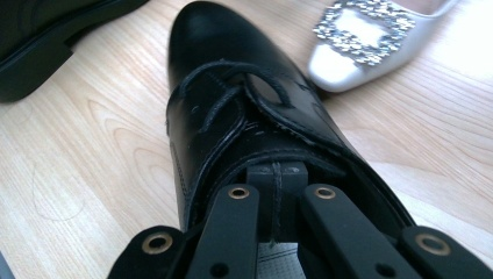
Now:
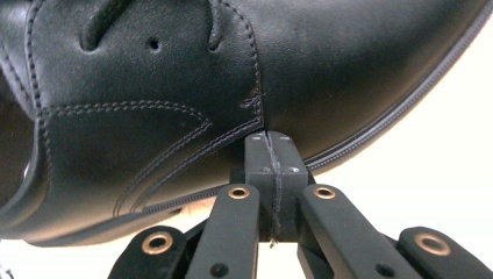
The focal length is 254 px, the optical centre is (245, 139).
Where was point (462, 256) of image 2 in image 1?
on the gripper
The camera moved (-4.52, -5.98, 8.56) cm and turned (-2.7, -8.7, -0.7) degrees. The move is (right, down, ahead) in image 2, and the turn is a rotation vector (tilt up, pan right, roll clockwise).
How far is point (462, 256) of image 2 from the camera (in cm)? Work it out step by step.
In image 1: it moves with the camera, so can't triangulate
Estimated depth ≈ 5.3 cm
